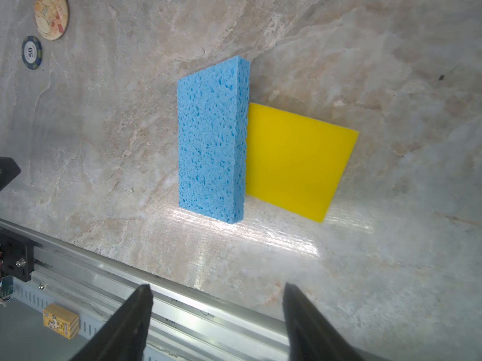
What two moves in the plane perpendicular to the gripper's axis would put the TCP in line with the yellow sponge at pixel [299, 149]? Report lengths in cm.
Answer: 7 cm to the right, then 4 cm up
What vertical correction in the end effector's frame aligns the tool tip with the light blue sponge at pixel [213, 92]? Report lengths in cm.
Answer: 7 cm up
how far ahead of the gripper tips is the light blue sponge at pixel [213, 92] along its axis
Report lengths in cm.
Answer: roughly 12 cm
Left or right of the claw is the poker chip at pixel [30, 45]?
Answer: left
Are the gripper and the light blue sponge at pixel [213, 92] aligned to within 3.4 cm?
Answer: no
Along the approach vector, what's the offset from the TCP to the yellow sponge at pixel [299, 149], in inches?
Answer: roughly 4 in
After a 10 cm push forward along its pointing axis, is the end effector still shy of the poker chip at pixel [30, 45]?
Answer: yes
